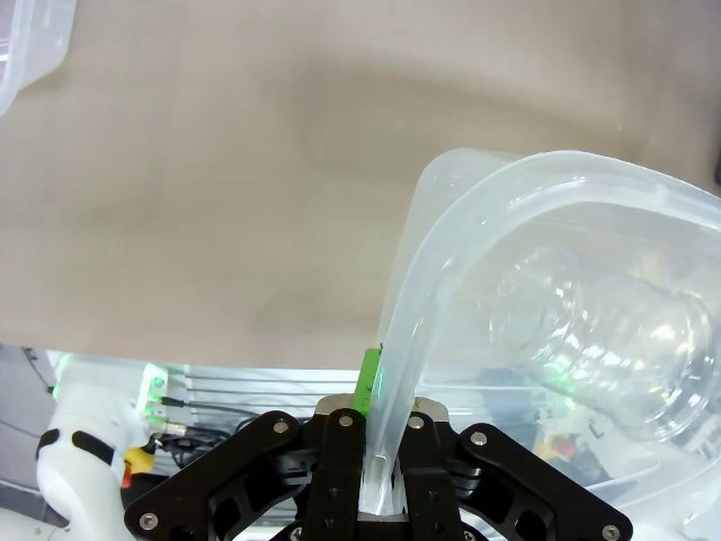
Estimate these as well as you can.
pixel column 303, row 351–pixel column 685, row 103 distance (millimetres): 484
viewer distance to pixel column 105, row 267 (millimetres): 311
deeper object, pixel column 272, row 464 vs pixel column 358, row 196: pixel column 358, row 196
